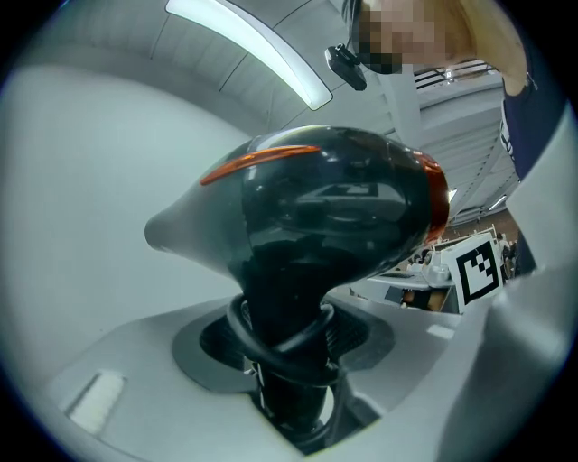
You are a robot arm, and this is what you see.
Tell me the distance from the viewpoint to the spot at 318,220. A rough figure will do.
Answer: 0.06 meters
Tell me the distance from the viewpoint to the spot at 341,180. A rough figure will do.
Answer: 0.06 meters
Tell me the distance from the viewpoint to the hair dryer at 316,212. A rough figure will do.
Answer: 0.06 meters
